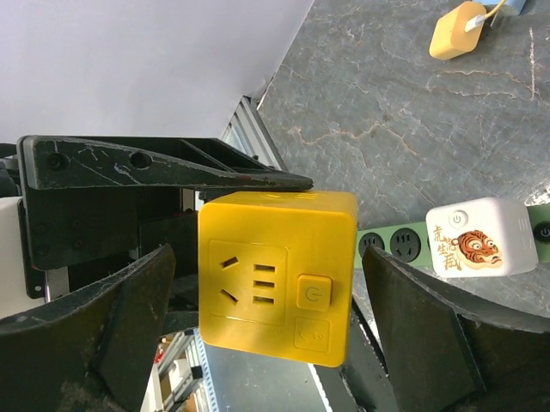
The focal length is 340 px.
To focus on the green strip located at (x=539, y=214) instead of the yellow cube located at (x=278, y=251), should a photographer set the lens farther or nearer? farther
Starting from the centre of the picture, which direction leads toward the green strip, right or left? right
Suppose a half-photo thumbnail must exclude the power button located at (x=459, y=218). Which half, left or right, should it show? left
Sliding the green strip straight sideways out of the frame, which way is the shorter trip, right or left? right
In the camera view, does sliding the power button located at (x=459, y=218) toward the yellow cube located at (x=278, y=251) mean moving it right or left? left
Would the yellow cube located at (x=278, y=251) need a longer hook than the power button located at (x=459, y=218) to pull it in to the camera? no
